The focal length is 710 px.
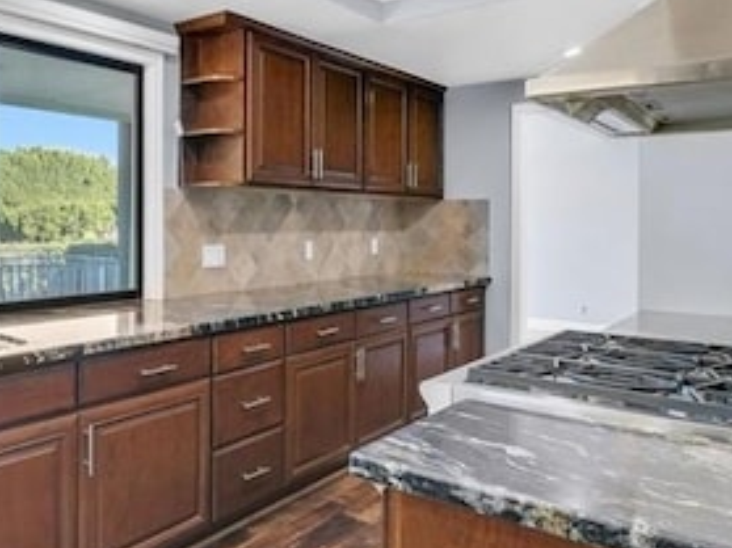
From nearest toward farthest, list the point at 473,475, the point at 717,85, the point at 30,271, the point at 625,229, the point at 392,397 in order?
the point at 473,475, the point at 717,85, the point at 30,271, the point at 392,397, the point at 625,229

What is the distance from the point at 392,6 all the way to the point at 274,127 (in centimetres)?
77

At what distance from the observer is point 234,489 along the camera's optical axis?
9.40ft

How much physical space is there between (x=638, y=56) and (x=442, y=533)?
3.41 ft

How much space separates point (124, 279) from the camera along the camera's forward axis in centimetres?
322

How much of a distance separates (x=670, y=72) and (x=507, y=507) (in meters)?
0.93

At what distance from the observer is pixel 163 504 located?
251 cm

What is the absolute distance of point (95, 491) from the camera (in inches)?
87.4

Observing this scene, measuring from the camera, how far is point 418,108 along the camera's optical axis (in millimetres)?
4752

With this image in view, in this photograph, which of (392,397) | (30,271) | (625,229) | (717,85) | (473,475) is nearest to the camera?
(473,475)

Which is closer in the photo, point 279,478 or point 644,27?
point 644,27

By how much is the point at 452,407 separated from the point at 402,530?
1.39 feet

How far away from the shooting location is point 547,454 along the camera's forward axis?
4.30 feet

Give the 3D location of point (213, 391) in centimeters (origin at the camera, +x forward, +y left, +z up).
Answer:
(272, 61, -45)

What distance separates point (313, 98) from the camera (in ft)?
11.9

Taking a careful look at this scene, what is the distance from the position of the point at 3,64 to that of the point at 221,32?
1.00m

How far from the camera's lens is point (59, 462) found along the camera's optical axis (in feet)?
6.84

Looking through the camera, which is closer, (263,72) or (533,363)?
(533,363)

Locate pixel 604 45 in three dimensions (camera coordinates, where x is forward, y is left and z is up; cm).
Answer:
(164, -50, 51)

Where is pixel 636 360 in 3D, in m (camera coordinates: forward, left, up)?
(2.19, -0.73, -0.23)

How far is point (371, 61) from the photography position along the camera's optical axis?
4.07 meters

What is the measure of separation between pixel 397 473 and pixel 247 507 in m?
1.97

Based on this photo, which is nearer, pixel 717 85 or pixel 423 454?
pixel 423 454
